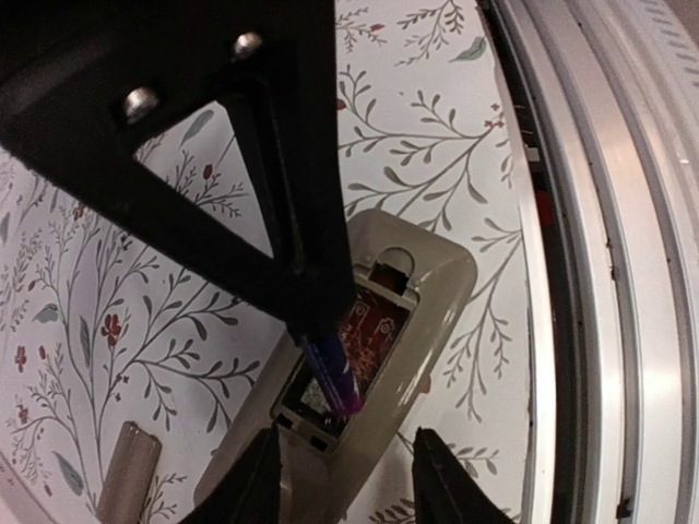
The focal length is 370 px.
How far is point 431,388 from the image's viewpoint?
0.394 feet

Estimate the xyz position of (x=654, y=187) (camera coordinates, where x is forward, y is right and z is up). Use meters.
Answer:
(0.122, 0.134, 0.030)

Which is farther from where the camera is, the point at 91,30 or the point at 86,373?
the point at 86,373

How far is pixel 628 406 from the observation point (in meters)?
0.101

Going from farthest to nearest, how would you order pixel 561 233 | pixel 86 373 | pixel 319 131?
pixel 86 373
pixel 561 233
pixel 319 131

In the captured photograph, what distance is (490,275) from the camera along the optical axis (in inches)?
5.04

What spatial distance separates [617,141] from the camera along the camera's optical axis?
13.1 cm

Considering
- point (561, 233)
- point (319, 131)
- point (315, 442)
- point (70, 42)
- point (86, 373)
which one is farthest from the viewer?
point (86, 373)

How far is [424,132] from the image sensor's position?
0.500 ft

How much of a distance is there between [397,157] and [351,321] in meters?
0.072

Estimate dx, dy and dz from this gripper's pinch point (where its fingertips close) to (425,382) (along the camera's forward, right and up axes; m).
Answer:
(0.028, 0.027, 0.008)

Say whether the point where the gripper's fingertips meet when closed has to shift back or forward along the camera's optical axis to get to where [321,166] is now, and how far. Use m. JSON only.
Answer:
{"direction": "back", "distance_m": 0.019}

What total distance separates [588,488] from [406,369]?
3.39 inches

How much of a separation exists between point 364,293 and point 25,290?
0.744ft

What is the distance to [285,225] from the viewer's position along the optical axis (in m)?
0.087

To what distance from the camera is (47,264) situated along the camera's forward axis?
183mm

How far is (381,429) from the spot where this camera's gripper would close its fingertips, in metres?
0.015

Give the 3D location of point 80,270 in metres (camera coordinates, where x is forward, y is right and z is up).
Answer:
(0.174, -0.150, -0.008)

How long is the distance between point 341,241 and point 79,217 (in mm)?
194

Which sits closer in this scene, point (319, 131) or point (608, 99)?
point (319, 131)

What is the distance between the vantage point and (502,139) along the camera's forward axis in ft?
0.472

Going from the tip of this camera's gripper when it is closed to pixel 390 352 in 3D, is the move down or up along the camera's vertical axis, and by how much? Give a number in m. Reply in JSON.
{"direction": "up", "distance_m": 0.023}

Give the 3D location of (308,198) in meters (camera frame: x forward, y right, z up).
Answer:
(0.077, -0.008, 0.012)

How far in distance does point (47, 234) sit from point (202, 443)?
0.178 meters

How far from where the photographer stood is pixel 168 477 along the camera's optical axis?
0.128 meters

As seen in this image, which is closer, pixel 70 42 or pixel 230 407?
pixel 70 42
